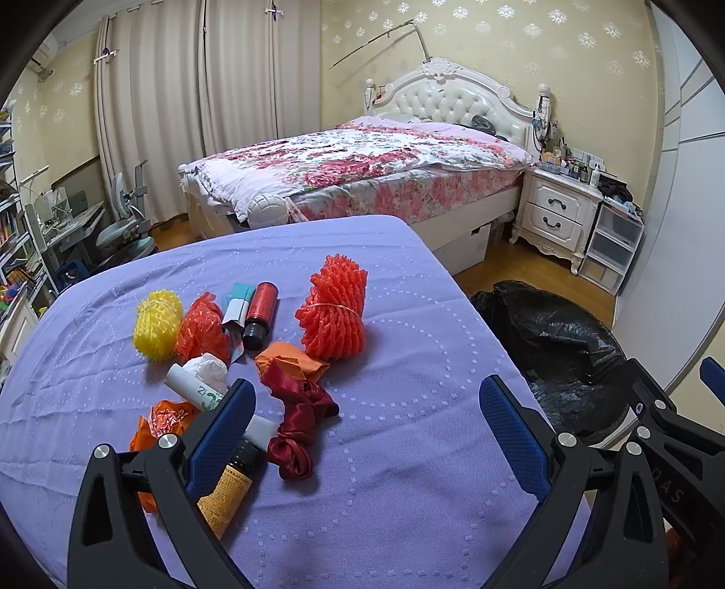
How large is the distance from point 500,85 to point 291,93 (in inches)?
84.82

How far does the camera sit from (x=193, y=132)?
74.28 inches

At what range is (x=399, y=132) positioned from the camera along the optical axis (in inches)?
68.64

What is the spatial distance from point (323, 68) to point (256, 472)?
366.7 centimetres

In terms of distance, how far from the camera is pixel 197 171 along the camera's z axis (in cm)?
111.7

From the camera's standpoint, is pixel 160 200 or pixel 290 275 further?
pixel 160 200

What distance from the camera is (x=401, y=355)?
0.215m

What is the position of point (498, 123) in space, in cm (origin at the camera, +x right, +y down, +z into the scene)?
(101.2, -138.5, 162.4)

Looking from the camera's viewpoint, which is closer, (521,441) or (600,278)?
(521,441)

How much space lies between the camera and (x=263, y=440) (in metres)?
0.154

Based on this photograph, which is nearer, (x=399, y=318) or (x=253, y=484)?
(x=253, y=484)

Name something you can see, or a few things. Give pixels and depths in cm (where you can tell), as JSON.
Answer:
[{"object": "smaller orange net", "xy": [202, 328]}, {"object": "red canister", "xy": [261, 312], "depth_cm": 23.5}, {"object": "bed", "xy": [363, 167], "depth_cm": 75.3}, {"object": "dark red ribbon", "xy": [297, 417], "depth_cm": 15.3}, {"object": "counter", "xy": [408, 476], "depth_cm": 14.3}, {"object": "white tube", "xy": [190, 388], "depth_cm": 14.1}]

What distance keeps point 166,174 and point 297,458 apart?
295.2 cm

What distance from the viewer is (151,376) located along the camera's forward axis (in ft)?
0.640

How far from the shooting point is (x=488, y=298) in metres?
0.380

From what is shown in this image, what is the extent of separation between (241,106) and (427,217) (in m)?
2.494

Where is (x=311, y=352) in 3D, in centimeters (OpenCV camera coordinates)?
(-4.0, 3.5, 19.8)

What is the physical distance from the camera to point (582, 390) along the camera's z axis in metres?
0.320
